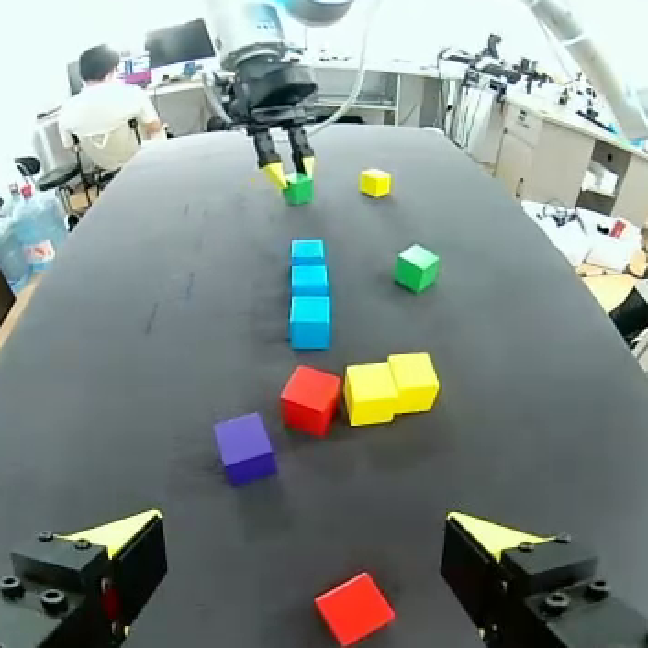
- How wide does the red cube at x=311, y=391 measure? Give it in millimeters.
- About 35 millimeters
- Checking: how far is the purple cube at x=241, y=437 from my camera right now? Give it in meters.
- About 0.230 meters
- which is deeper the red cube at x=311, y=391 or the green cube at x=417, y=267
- The green cube
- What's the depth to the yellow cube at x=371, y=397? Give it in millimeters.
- About 246 millimeters
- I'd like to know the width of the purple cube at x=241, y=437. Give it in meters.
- About 0.031 meters
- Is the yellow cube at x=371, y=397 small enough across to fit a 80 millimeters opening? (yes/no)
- Yes
